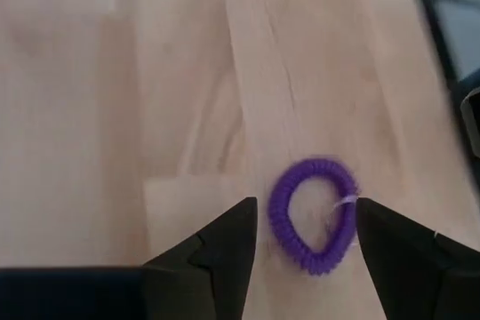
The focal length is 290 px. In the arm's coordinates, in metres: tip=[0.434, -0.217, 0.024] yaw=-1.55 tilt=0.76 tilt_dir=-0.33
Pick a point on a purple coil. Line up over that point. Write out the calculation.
Purple coil: pixel (318, 262)
Spot straight below the gripper: (287, 222)
Gap right in the image ≈ 0.015 m
Gap up in the image ≈ -0.017 m
Image right, in the arm's axes = (cos(yaw), sin(yaw)) = (cos(-1.55), sin(-1.55)) = (0.021, -1.000)
Image up, in the arm's axes = (-sin(yaw), cos(yaw)) = (1.000, 0.021)
Move = gap right · image right + gap up · image up = 0.015 · (0.021, -1.000) + (-0.017) · (1.000, 0.021) = (-0.017, -0.015) m
Target = tip + move = (0.434, -0.217) + (-0.017, -0.015) = (0.417, -0.232) m
Distance to move = √((-0.017)² + (-0.015)²) = 0.023 m
Lined up before the move (within 0.02 m)? 0.023 ≥ 0.02, so no
